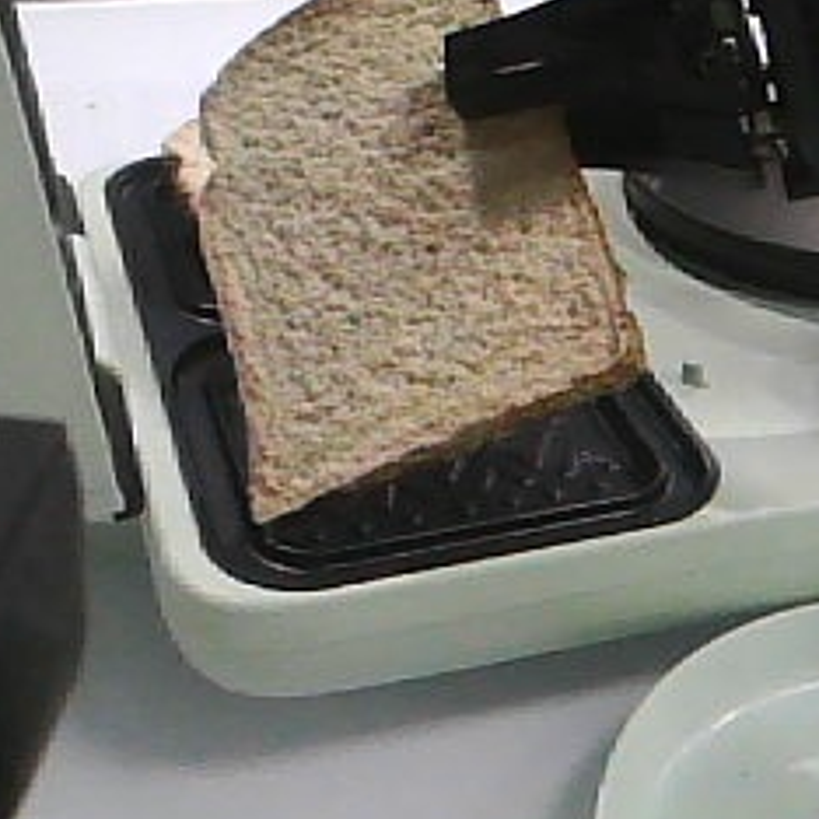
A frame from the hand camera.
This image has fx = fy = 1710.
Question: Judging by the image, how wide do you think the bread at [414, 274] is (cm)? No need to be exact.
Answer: 10

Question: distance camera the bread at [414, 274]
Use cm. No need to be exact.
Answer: 43

